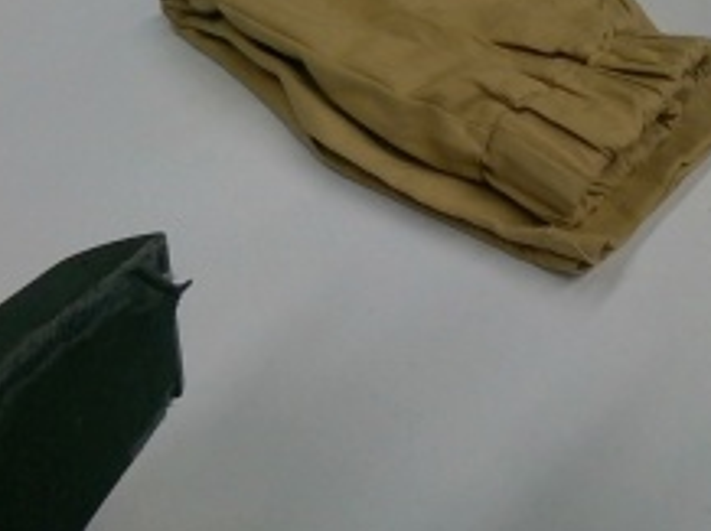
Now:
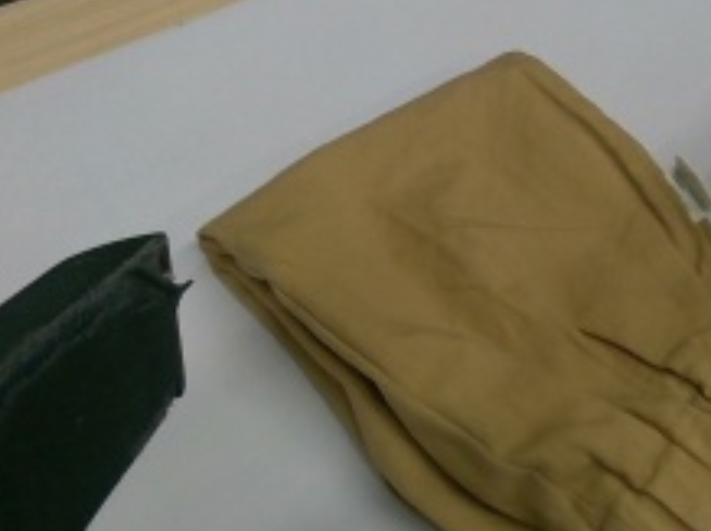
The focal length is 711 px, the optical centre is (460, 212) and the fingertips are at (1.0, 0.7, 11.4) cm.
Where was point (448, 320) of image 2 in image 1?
[369, 29]
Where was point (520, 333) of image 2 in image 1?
[431, 38]
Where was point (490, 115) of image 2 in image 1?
out of view
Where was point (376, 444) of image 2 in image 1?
[303, 111]
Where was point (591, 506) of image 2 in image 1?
[481, 127]
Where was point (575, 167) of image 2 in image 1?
out of view
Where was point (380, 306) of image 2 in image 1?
[309, 17]
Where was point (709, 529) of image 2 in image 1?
[578, 126]
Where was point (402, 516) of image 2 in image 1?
[323, 171]
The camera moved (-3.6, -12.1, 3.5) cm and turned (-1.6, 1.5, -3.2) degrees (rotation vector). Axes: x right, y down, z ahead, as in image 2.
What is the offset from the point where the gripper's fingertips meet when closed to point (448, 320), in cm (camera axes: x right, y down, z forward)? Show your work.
Same point in image 1: (369, 29)
Lens distortion: small
With the camera's turn undone = (369, 29) rotated by (1.6, -1.5, 3.2) degrees = (360, 2)
Disparity in y = 2 − 320 = -318 px
Pixels from centre = 2 − 212 = -210 px
Depth = (focal length × move down − pixels from centre × move ahead) ÷ disparity = (711 × (-12.1) − (-210) × 3.5) ÷ (-318) = (-8603.1 − (-735)) ÷ (-318) = -7868.1 ÷ (-318) = 24.7 cm
Right of the camera = (x − centre x) × depth ÷ focal length = (448 − 460) × 24.7 ÷ 711 = -0.4 cm
Down from the camera = (y − centre y) × depth ÷ focal length = (320 − 212) × 24.7 ÷ 711 = 3.8 cm
From the fingertips = (right, down, depth) − fingertips = (-0.4, 3.8, 24.7) − (1.0, 0.7, 11.4) = (-1.4, 3.1, 13.3) cm
If I closed now, would that point be between the fingertips? no
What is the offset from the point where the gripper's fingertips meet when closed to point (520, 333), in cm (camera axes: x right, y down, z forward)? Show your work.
Same point in image 1: (431, 38)
Lens distortion: small
With the camera's turn undone = (431, 38) rotated by (1.6, -1.5, 3.2) degrees = (422, 15)
Disparity in y = 15 − 333 = -318 px
Pixels from centre = 15 − 212 = -197 px
Depth = (focal length × move down − pixels from centre × move ahead) ÷ disparity = (711 × (-12.1) − (-197) × 3.5) ÷ (-318) = (-8603.1 − (-689.5)) ÷ (-318) = -7913.6 ÷ (-318) = 24.9 cm
Right of the camera = (x − centre x) × depth ÷ focal length = (520 − 460) × 24.9 ÷ 711 = 2.1 cm
Down from the camera = (y − centre y) × depth ÷ focal length = (333 − 212) × 24.9 ÷ 711 = 4.2 cm
From the fingertips = (right, down, depth) − fingertips = (2.1, 4.2, 24.9) − (1.0, 0.7, 11.4) = (1.1, 3.5, 13.5) cm
If I closed now, would that point be between the fingertips? no
